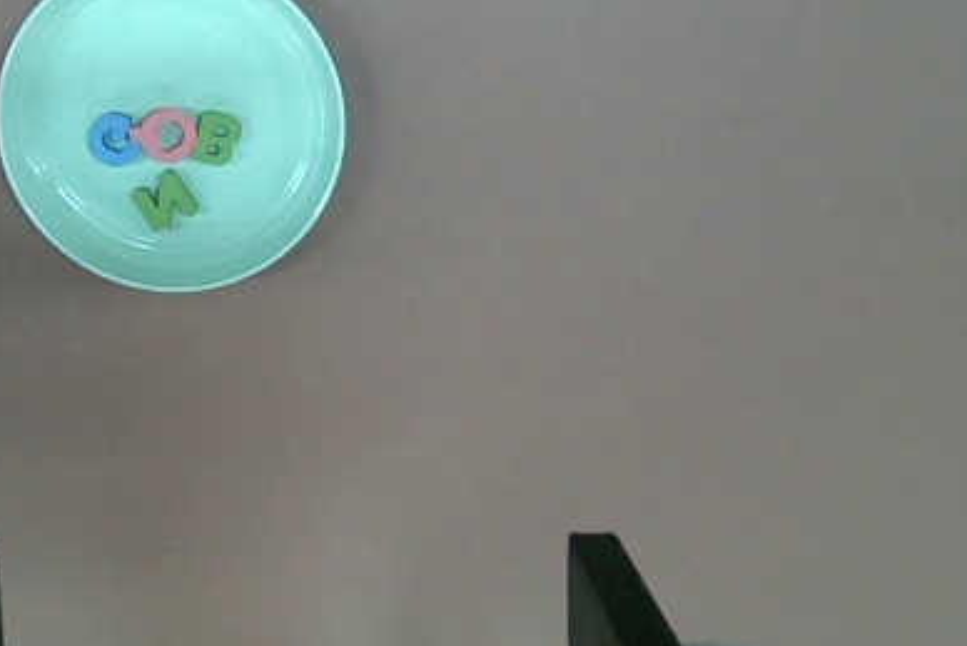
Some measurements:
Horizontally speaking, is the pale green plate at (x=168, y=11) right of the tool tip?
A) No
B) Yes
A

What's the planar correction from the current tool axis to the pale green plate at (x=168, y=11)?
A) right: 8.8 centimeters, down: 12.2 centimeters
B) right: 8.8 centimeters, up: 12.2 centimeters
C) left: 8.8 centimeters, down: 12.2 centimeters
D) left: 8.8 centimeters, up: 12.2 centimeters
D

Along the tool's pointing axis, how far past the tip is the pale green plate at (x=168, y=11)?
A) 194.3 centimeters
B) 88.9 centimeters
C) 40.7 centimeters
C

